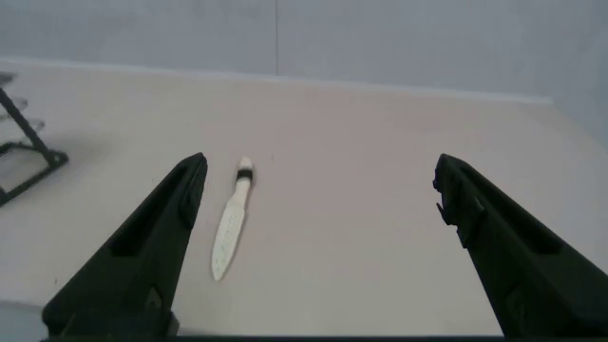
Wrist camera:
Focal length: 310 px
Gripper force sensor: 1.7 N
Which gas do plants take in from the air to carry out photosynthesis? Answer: Plants take in carbon dioxide for photosynthesis.
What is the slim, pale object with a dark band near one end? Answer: It looks like a knife, possibly a plastic or toy one.
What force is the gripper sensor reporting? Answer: 1.7 N
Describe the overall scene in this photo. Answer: A pale knife-like object with a dark band lies on a light beige surface, between two black gripper fingers at the sides of the view. Part of a dark wire or metal frame shows at the left edge. A plain grey-blue wall or panel runs along the back.
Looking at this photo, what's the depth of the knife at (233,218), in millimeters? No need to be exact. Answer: The camera is 375mm from the knife at (233,218).
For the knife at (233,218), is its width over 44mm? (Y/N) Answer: N
